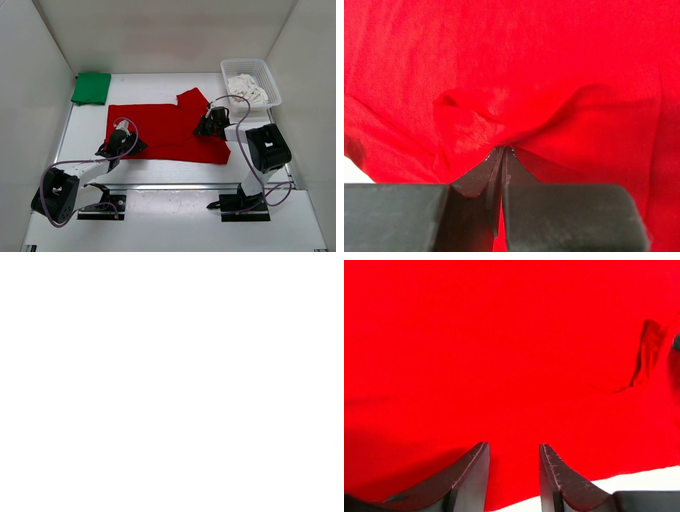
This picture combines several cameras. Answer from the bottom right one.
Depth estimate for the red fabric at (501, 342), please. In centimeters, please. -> Looks like 17.5 cm.
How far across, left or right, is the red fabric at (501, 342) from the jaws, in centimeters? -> That's 0.9 cm to the left.
